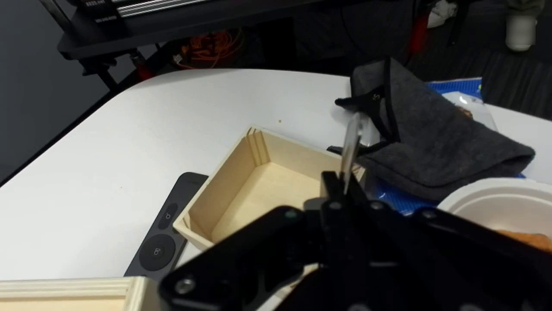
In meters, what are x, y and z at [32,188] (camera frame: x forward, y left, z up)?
(0.418, 0.325, -0.041)

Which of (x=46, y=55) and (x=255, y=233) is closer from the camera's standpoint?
(x=255, y=233)

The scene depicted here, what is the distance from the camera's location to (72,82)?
1.462 m

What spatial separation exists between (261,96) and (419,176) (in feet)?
0.807

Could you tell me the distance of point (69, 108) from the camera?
148.1cm

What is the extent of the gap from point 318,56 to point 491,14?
89.6 centimetres

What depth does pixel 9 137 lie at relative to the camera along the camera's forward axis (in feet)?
4.166

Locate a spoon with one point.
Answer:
(352, 142)

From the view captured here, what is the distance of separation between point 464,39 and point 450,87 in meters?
1.411

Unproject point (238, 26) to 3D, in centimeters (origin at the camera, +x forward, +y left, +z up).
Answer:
(42.1, 5.3, 17.3)

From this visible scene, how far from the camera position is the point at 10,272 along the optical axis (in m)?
0.352

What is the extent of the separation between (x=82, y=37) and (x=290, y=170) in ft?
1.140

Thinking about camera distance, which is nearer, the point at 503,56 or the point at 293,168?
the point at 293,168

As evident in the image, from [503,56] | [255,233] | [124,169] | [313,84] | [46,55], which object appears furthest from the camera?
[503,56]

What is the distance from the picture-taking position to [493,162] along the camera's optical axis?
0.263 m

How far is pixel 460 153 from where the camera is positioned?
0.896 ft

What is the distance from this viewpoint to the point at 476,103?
0.357 metres

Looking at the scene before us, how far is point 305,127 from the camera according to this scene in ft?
1.316
